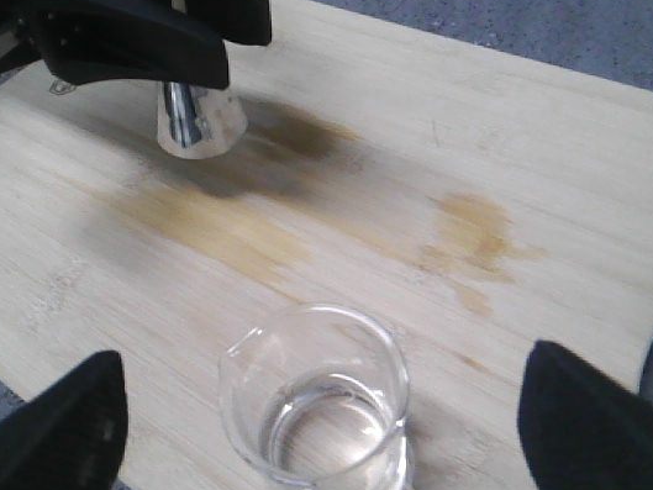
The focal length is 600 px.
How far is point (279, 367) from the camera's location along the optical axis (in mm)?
226

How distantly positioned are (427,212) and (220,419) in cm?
12.2

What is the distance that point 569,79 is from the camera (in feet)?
1.010

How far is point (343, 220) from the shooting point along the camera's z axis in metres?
0.269

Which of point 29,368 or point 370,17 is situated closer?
point 29,368

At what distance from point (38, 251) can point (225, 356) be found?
117 millimetres

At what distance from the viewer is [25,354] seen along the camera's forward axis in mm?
249

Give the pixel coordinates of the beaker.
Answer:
(320,416)

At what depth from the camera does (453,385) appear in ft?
0.706

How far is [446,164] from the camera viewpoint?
283mm

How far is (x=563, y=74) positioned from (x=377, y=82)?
9.6cm

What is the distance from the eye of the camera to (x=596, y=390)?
0.308 feet

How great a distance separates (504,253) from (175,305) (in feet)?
0.450

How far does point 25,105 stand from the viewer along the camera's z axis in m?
0.355

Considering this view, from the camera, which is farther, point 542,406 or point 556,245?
point 556,245

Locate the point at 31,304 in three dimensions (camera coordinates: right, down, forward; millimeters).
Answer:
(-127, 25, 264)

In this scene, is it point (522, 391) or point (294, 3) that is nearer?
point (522, 391)

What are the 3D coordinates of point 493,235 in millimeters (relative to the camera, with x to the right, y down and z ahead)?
(70, -4, 254)
